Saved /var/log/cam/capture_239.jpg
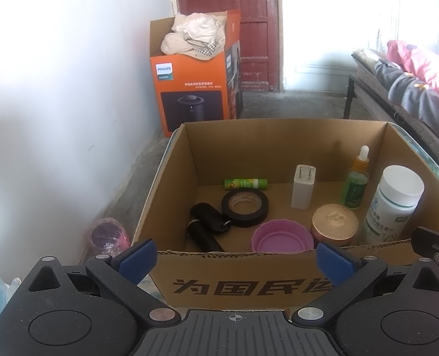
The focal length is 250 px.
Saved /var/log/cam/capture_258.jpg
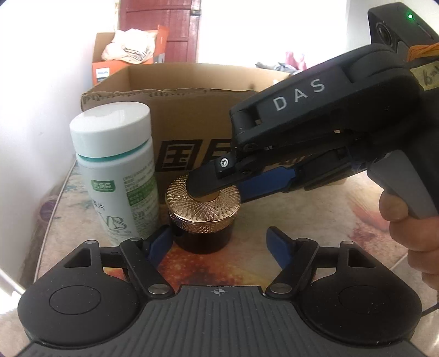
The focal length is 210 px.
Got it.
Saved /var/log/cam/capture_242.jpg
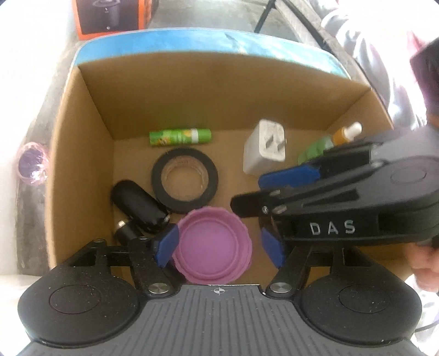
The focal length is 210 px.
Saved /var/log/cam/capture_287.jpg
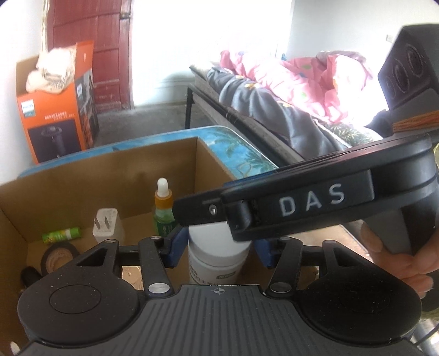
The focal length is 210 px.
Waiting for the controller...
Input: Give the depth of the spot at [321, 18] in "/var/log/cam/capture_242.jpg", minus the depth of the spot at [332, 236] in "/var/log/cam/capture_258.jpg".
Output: 32.3cm
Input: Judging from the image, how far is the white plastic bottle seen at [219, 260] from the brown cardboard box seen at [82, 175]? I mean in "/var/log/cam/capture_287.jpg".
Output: 18.9cm
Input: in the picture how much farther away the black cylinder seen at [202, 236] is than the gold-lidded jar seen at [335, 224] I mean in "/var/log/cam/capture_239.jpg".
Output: 4.3cm
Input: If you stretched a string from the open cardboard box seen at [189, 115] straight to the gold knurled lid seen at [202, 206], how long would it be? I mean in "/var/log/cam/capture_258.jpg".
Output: 6.6cm
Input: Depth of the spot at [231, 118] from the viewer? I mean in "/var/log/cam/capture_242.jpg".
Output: 21.2cm
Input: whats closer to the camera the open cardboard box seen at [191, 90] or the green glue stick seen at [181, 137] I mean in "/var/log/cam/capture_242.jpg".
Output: The open cardboard box
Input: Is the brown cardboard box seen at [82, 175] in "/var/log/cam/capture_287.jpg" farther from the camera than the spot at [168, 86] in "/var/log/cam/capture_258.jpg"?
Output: No
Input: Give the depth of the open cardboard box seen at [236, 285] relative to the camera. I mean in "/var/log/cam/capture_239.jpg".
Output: 19.4cm
